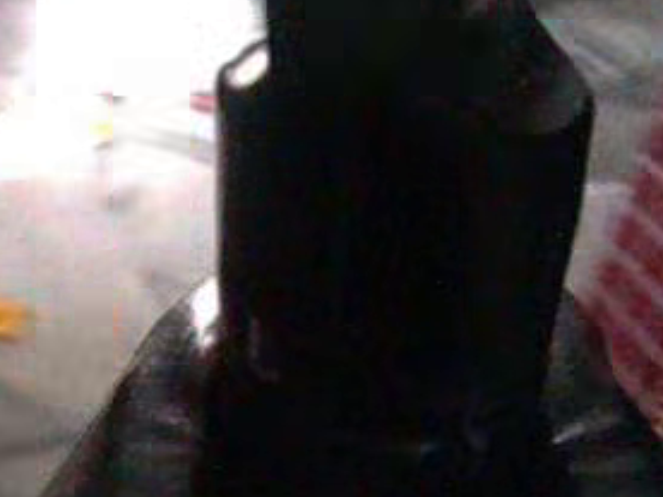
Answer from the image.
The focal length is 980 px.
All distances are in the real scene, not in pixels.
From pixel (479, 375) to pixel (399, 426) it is 0.006 metres.
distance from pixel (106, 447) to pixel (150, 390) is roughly 0.006 metres
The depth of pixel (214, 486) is 0.065 metres.
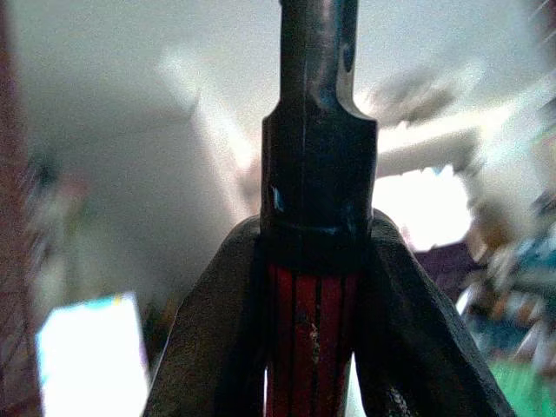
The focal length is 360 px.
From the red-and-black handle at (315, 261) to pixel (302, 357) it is 0.022 metres.
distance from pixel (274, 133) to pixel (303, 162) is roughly 0.008 metres
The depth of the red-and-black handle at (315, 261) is 0.066 metres.
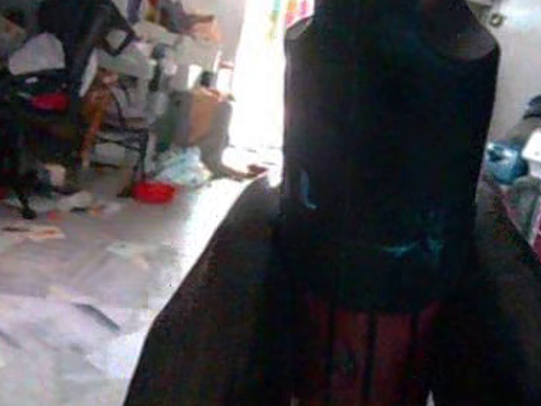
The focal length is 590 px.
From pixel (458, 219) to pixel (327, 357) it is 0.024 metres.
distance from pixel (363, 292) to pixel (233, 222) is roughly 0.022 metres
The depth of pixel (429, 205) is 0.060 metres.
